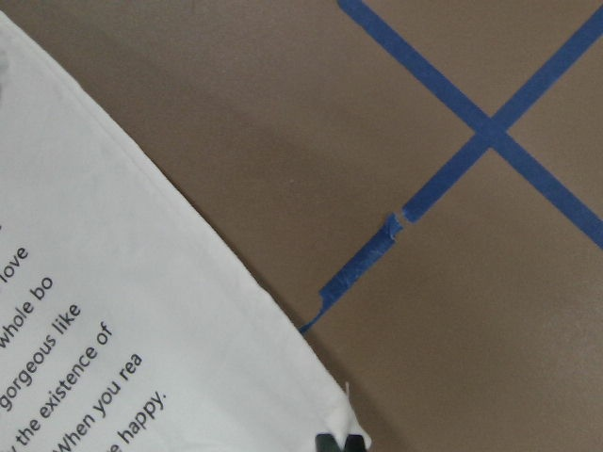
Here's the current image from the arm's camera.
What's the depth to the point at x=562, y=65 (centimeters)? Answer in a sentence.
The camera sees the point at x=562, y=65 at a depth of 21.5 centimeters.
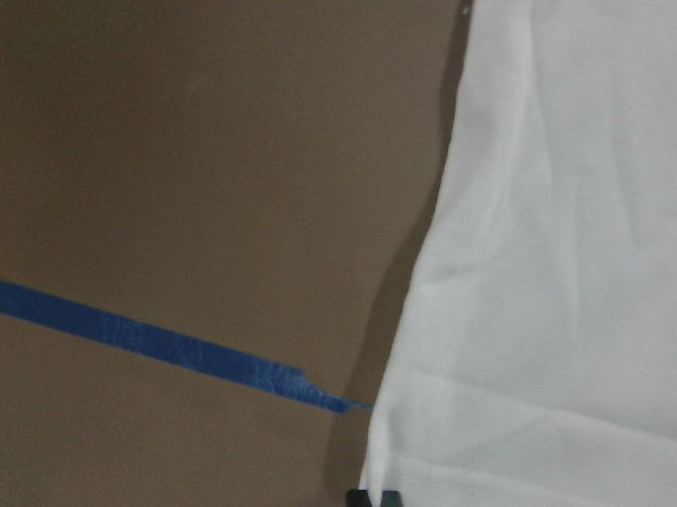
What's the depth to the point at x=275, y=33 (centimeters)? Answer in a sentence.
The camera sees the point at x=275, y=33 at a depth of 14.5 centimeters.
